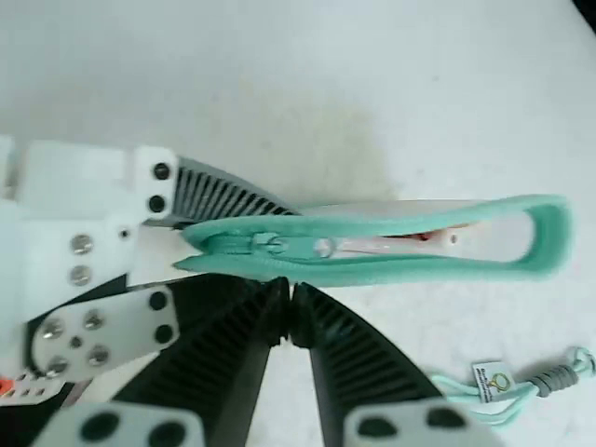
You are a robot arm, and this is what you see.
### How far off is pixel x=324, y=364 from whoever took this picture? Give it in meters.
Somewhere near 0.096 meters.

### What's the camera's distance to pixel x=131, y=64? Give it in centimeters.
I'd estimate 33.3 centimeters.

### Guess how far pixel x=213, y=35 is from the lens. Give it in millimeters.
345 millimeters or so.

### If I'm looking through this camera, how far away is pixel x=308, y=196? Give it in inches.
Its depth is about 13.1 inches.

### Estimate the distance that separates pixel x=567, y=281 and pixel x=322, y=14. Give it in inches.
Just about 11.9 inches.

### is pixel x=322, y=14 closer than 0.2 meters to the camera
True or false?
false

